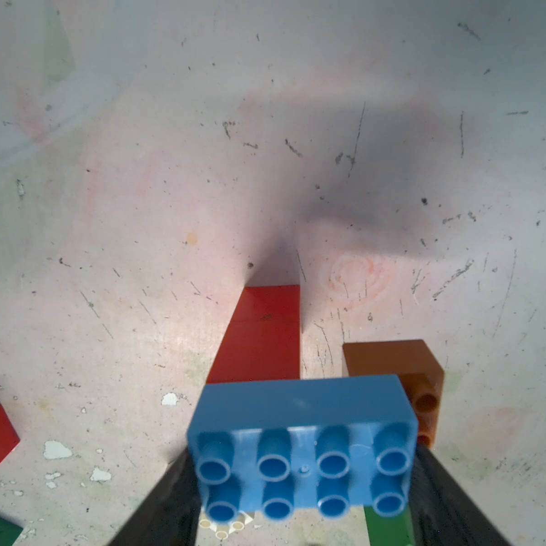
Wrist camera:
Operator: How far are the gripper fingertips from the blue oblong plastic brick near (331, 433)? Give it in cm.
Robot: 2.4 centimetres
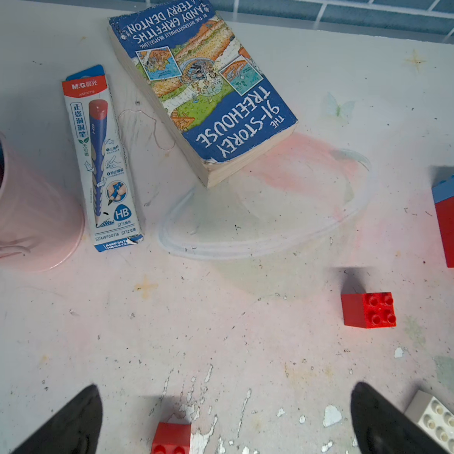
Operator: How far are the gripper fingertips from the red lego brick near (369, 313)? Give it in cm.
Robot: 20.8 centimetres
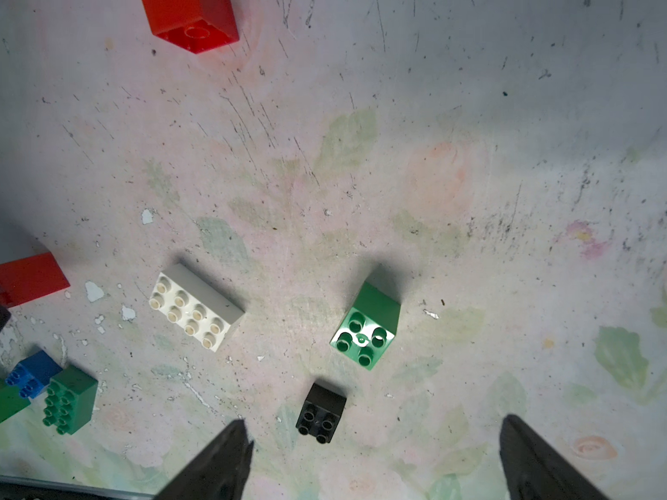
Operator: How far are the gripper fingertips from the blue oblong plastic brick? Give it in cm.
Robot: 38.6 centimetres
